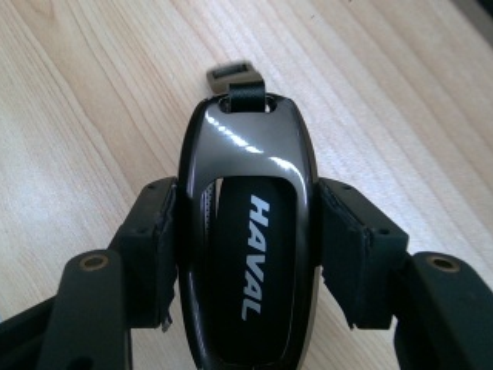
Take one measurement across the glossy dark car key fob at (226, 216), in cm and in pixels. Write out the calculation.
Actual span ~ 3.3 cm
Edges: (179, 218), (310, 215)
Span in the image = sqrt((310 - 179)**2 + (218 - 215)**2) = 131 px
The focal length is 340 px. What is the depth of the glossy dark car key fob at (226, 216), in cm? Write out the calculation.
Depth = focal length * actual span / span in the image = 340 * 3.3 / 131 = 8.6 cm
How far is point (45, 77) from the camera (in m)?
0.171
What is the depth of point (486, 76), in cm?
14.4
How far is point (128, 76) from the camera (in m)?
0.165
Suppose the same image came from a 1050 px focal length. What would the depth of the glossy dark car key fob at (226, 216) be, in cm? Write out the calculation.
Depth = focal length * actual span / span in the image = 1050 * 3.3 / 131 = 26.5 cm
